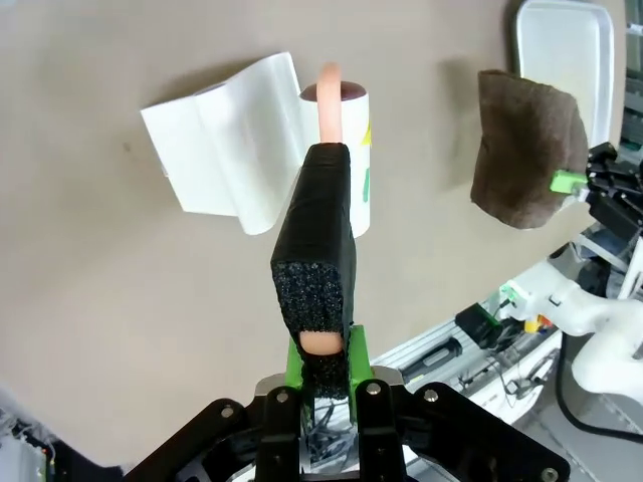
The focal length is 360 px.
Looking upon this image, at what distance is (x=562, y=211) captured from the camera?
61.1 cm

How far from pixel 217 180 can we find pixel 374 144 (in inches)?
7.16

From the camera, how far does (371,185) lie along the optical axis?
0.398m

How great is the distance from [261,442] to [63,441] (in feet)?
1.738

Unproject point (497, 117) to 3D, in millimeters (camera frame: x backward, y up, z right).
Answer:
(-309, 138, 165)

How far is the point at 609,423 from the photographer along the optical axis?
2.181 metres

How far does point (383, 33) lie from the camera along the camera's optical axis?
1.023ft

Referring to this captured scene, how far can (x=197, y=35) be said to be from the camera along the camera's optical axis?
248mm

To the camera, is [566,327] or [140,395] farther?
[566,327]

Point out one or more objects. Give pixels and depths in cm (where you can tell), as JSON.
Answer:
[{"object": "lint roller", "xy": [358, 191]}, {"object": "table", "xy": [152, 332], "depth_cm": 37.1}]

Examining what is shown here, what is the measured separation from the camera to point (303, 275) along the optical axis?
0.108 meters

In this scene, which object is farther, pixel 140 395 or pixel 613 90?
pixel 613 90

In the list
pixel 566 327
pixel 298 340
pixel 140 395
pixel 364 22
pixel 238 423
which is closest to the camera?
pixel 238 423

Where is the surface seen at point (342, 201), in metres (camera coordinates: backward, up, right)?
(-0.131, 0.021, 0.005)

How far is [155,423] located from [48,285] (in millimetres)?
261

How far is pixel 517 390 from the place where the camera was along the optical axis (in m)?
1.096

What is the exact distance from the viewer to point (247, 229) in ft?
0.861

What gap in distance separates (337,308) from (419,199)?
0.352 meters
